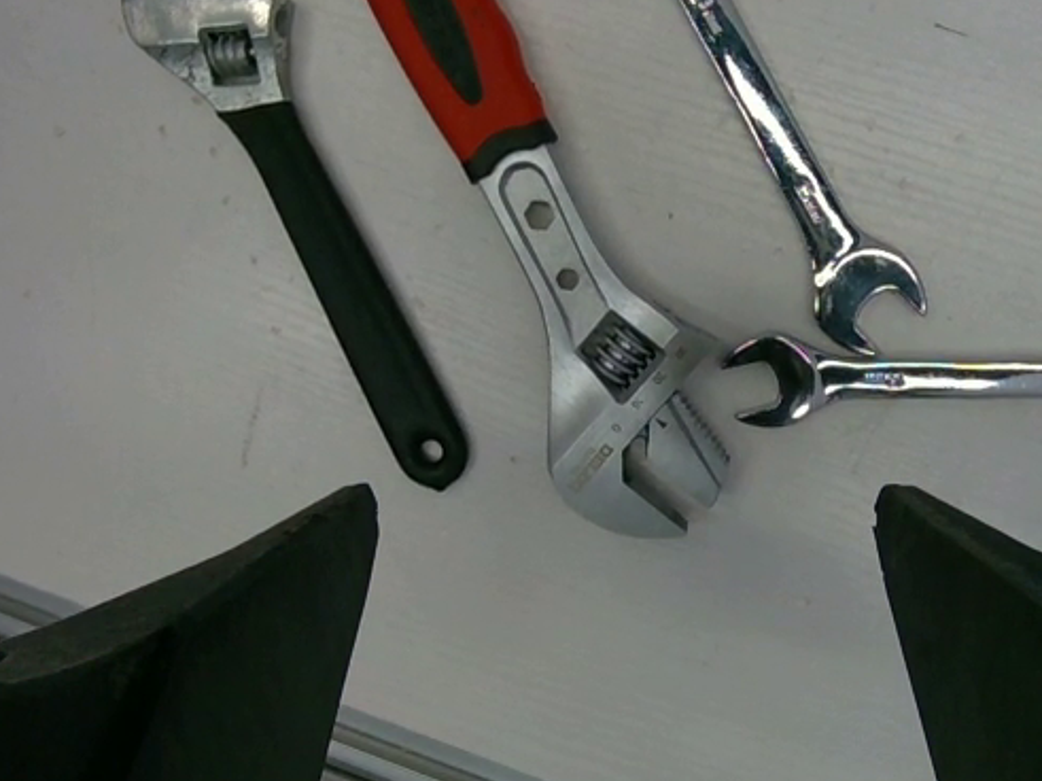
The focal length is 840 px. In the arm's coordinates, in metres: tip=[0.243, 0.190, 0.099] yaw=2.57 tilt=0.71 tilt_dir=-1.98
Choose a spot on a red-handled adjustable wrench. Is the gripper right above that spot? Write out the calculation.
Red-handled adjustable wrench: at (633, 450)
Spot straight below the gripper: (669, 408)
Error right in the picture ≈ -0.012 m
Error up in the picture ≈ -0.015 m
Picture right, in the arm's axes = (cos(yaw), sin(yaw)) = (cos(2.57), sin(2.57)) = (-0.841, 0.541)
Picture up, in the arm's axes = (-sin(yaw), cos(yaw)) = (-0.541, -0.841)
Move = error right · picture right + error up · picture up = -0.012 · (-0.841, 0.541) + (-0.015) · (-0.541, -0.841) = (0.018, 0.006) m
Goal = tip + move = (0.243, 0.190) + (0.018, 0.006) = (0.261, 0.196) m
Distance to move = √(0.018² + 0.006²) = 0.019 m
Lined up (within 0.02 m)? 0.019 < 0.02, so yes
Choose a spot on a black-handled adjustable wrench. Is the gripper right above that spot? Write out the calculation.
Black-handled adjustable wrench: at (223, 41)
Spot straight below the gripper: (669, 408)
Error right in the picture ≈ -0.132 m
Error up in the picture ≈ 0.110 m
Picture right, in the arm's axes = (cos(yaw), sin(yaw)) = (cos(2.57), sin(2.57)) = (-0.841, 0.541)
Picture up, in the arm's axes = (-sin(yaw), cos(yaw)) = (-0.541, -0.841)
Move = error right · picture right + error up · picture up = -0.132 · (-0.841, 0.541) + 0.110 · (-0.541, -0.841) = (0.052, -0.164) m
Goal = tip + move = (0.243, 0.190) + (0.052, -0.164) = (0.295, 0.026) m
Distance to move = √(0.052² + (-0.164)²) = 0.172 m
Lined up (within 0.02 m)? 0.172 ≥ 0.02, so no
